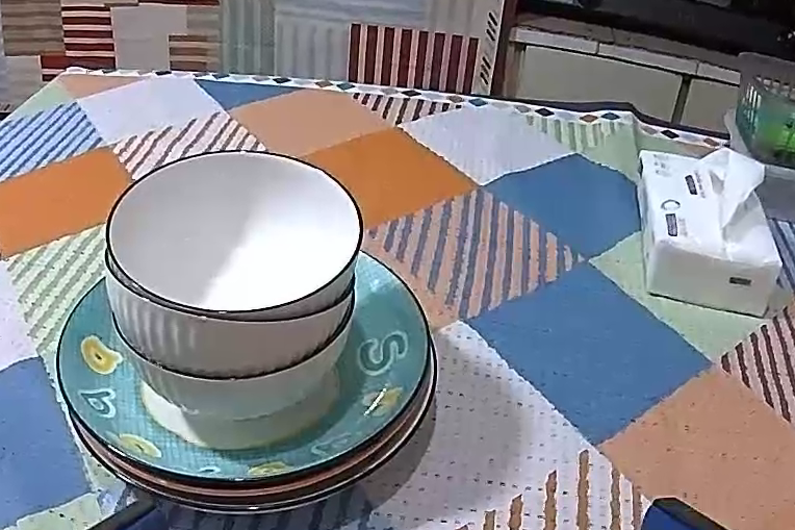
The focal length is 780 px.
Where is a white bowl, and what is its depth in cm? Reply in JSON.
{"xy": [214, 235], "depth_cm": 34.0}
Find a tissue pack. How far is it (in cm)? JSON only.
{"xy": [706, 235], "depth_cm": 53.0}
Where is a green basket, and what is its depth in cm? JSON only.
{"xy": [780, 131], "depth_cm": 60.7}
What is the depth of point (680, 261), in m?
0.54
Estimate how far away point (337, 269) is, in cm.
33.1
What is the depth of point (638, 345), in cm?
51.6
